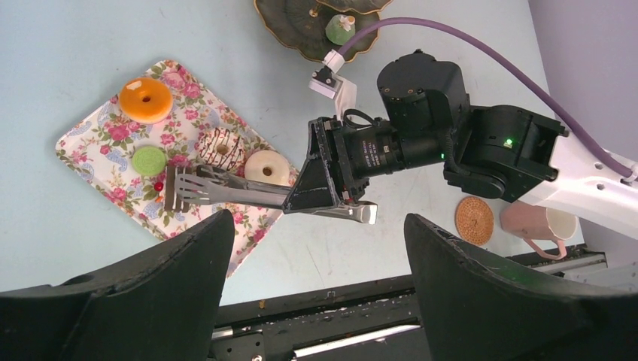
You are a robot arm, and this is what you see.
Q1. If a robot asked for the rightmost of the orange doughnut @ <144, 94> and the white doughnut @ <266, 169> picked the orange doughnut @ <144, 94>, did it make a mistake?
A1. yes

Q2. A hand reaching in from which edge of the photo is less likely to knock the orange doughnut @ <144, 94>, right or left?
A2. right

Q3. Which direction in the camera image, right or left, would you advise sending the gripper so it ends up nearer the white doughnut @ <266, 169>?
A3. left

